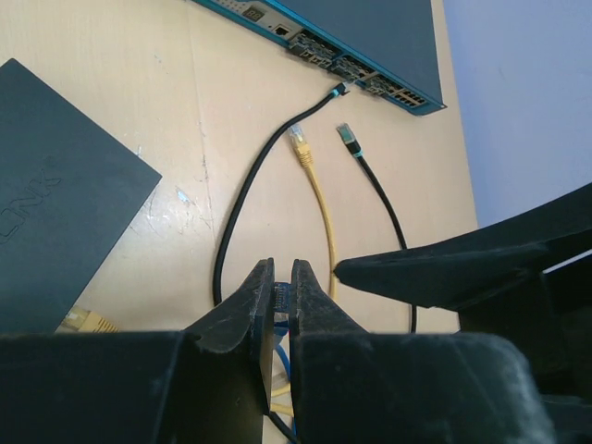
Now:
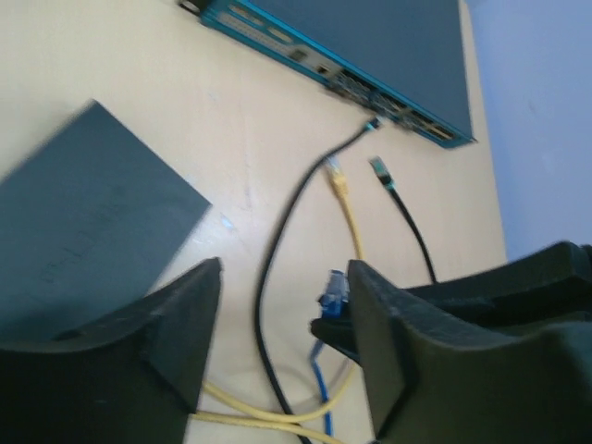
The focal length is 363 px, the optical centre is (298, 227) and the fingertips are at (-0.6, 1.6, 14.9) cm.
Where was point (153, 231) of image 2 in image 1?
[97, 207]
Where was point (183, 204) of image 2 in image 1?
[130, 177]
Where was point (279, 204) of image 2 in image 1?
[239, 175]
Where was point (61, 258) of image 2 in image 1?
out of view
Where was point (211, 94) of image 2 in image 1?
[157, 56]
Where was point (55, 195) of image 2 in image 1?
out of view
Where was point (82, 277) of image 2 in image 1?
[13, 260]
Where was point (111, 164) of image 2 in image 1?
[39, 132]
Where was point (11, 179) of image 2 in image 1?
out of view
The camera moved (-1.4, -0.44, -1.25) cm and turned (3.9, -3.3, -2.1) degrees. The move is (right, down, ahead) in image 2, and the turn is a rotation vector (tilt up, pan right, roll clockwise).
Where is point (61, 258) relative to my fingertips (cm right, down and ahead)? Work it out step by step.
In image 1: out of view, so can't triangulate
Estimated depth: about 19.6 cm
Right of the camera: about -13.0 cm
Down from the camera: about 1.7 cm
Offset = (right, down, depth) - fingertips = (-13.0, 1.7, 19.6) - (-0.6, 1.6, 14.9) = (-12.4, 0.1, 4.7) cm
Would the fingertips close on that exact spot? no
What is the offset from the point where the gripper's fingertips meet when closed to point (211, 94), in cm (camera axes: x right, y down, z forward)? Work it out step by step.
In image 1: (157, 56)
Lens distortion: small
With the camera's turn undone = (157, 56) rotated by (-3.9, 3.3, 2.1) degrees = (190, 84)
Parallax in x = 190 - 211 = -21 px
Pixels from centre = 190 - 298 = -108 px
Depth = (focal length * move right - pixels from centre * move ahead) / parallax = (363 * (-1.4) - (-108) * (-1.25)) / (-21) = (-508.2 - 135) / (-21) = -643.2 / (-21) = 30.6 cm
Right of the camera = (x - centre x) * depth / focal length = (211 - 298) * 30.6 / 363 = -7.3 cm
Down from the camera = (y - centre y) * depth / focal length = (94 - 227) * 30.6 / 363 = -11.2 cm
Offset = (right, down, depth) - fingertips = (-7.3, -11.2, 30.6) - (-0.6, 1.6, 14.9) = (-6.7, -12.8, 15.7) cm
Would the fingertips close on that exact spot? no
